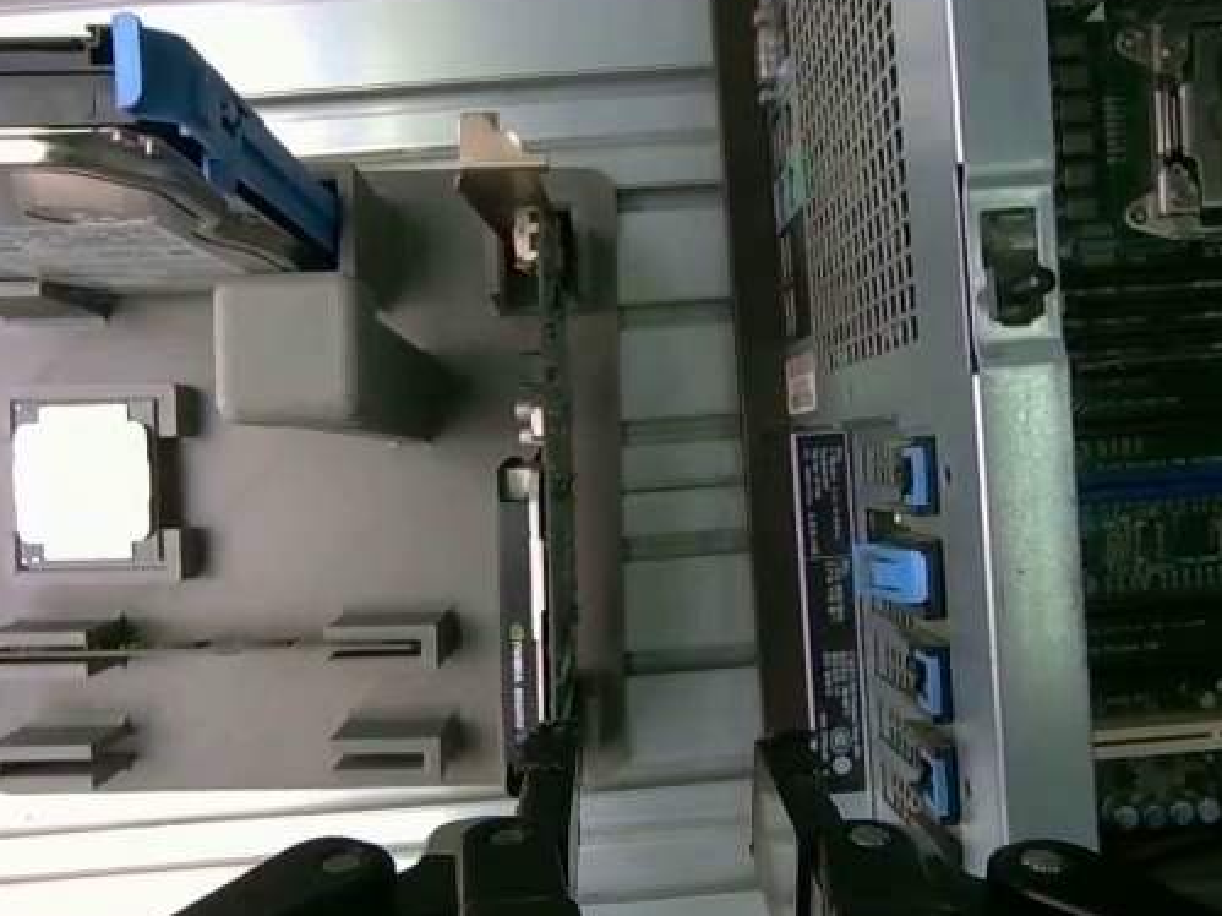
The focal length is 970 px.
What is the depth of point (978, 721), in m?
0.173
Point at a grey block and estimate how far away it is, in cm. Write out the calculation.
Pixel: (380, 748)
Edges: (331, 749), (451, 749)
Apparent size = 451 − 331 = 120 px
Physical size ≈ 3.8 cm
Depth = focal length × physical size / apparent size = 970 × 3.8 / 120 = 30.7 cm
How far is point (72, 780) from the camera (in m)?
0.302
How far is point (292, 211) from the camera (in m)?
0.249
